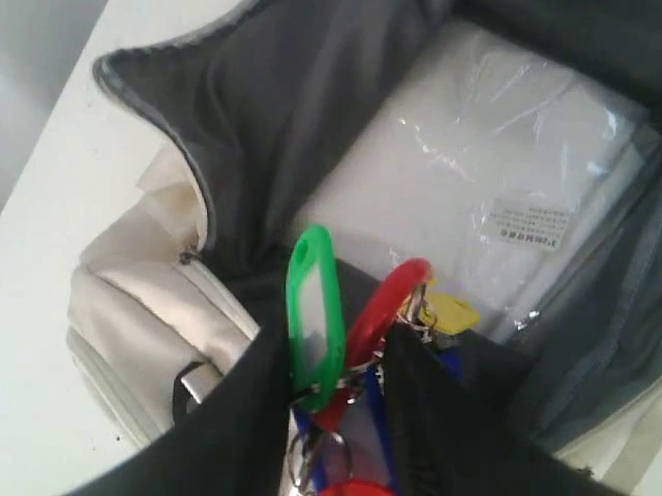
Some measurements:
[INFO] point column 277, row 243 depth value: 36.2 cm.
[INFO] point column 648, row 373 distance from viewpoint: 22.3 cm.
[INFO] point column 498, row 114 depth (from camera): 36.7 cm.
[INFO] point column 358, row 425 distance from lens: 11.0 cm.
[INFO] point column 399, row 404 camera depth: 9.6 cm.
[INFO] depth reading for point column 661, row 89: 33.8 cm.
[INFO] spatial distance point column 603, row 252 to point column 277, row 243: 20.9 cm.
